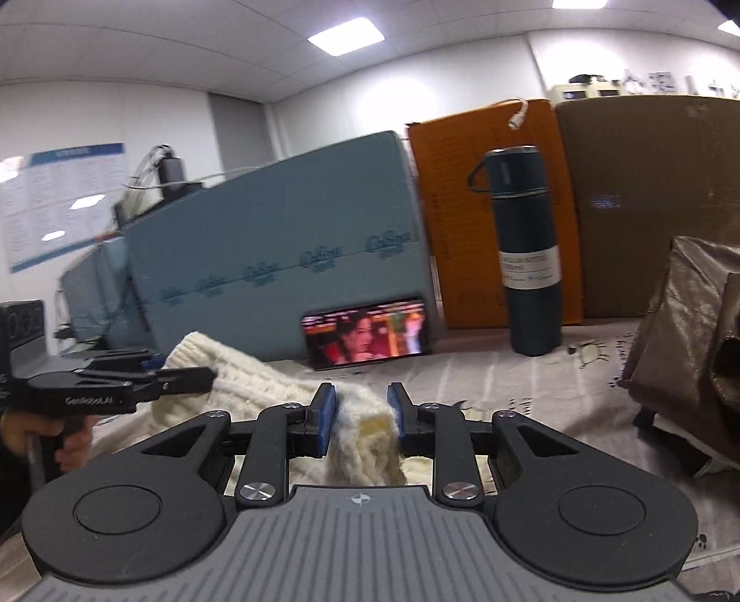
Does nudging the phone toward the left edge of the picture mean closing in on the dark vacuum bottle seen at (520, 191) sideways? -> no
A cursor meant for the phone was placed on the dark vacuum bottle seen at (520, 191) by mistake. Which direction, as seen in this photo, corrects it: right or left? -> left
